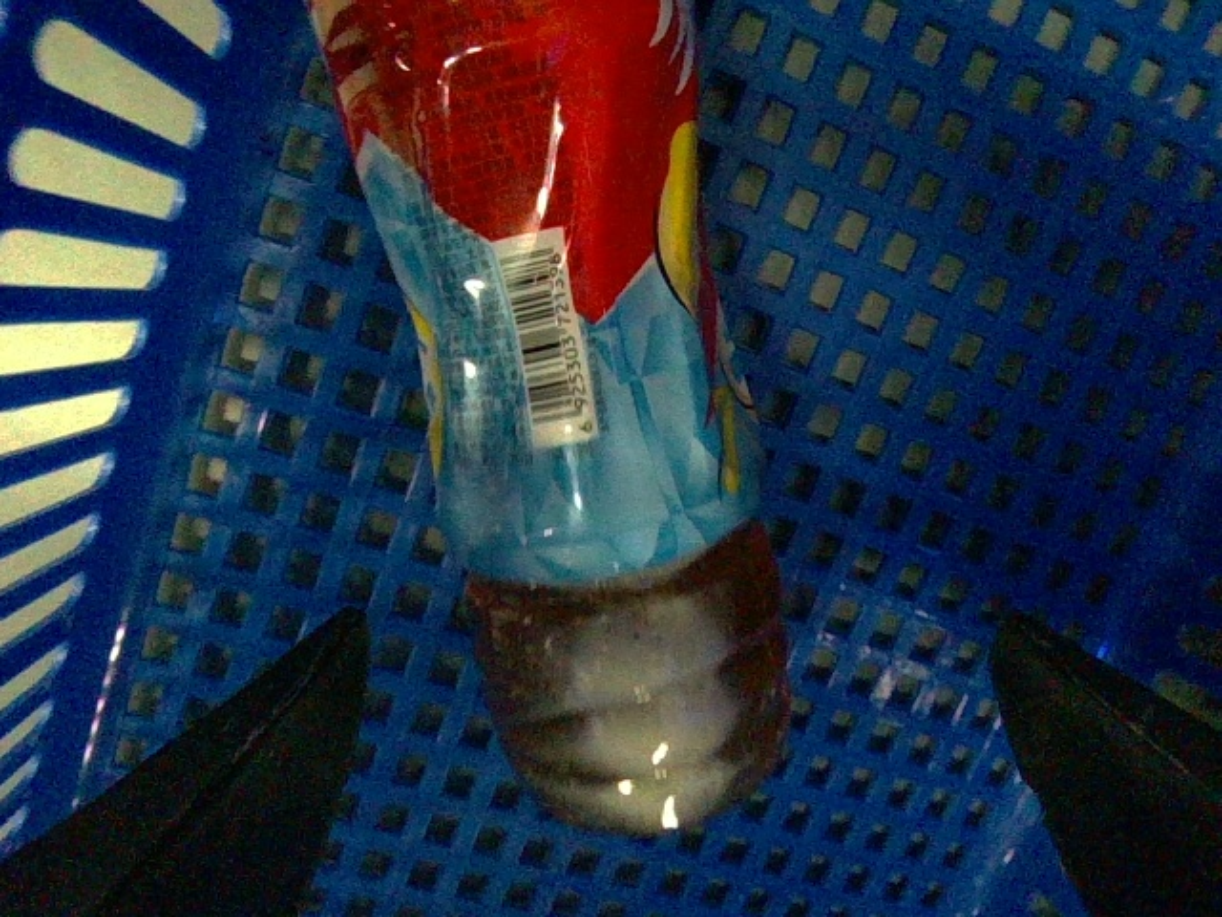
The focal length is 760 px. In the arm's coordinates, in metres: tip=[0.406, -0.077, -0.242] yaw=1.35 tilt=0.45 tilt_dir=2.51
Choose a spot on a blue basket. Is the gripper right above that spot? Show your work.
Blue basket: pixel (955, 344)
Going straight down, the gripper lands at: (632, 590)
Error right in the picture ≈ 0.093 m
Error up in the picture ≈ 0.043 m
Picture right, in the arm's axes = (cos(yaw), sin(yaw)) = (cos(1.35), sin(1.35)) = (0.219, 0.976)
Picture up, in the arm's axes = (-sin(yaw), cos(yaw)) = (-0.976, 0.219)
Move = error right * picture right + error up * picture up = 0.093 * (0.219, 0.976) + 0.043 * (-0.976, 0.219) = (-0.022, 0.100) m
Goal = tip + move = (0.406, -0.077) + (-0.022, 0.100) = (0.384, 0.023) m
Length of the move = sqrt((-0.022)^2 + 0.100^2) = 0.102 m
Lined up (within 0.02 m)? 0.102 >= 0.02, so no
